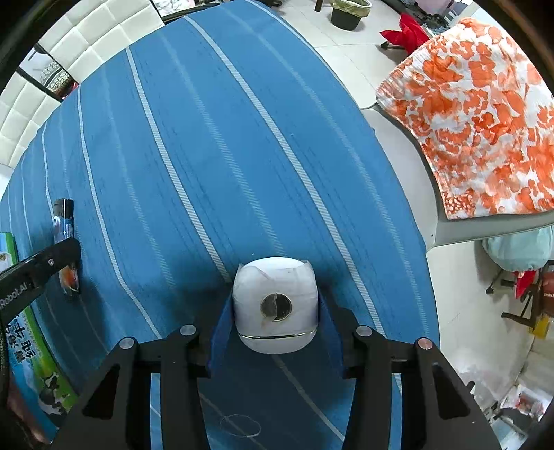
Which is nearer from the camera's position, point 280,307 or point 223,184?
point 280,307

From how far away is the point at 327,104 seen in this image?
120 mm

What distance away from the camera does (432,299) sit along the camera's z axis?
0.12 metres

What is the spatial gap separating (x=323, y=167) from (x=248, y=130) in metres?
0.05

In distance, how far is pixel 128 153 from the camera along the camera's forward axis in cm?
11.7

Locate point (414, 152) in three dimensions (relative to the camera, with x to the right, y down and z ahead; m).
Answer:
(0.347, -0.208, 0.421)

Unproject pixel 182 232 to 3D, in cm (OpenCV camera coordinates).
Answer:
(-5.5, -0.1, 11.9)

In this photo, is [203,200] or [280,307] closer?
[280,307]

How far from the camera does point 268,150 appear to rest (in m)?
0.12

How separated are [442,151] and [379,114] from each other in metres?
0.18

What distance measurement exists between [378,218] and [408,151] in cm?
44.4

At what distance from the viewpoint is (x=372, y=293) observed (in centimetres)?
12.3

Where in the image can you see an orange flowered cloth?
[478,121]

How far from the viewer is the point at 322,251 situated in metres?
0.12

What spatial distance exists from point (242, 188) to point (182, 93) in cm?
8.8

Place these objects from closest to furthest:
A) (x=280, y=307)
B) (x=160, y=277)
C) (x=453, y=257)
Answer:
1. (x=280, y=307)
2. (x=160, y=277)
3. (x=453, y=257)

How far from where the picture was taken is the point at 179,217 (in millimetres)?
119

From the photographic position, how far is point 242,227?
0.12 metres
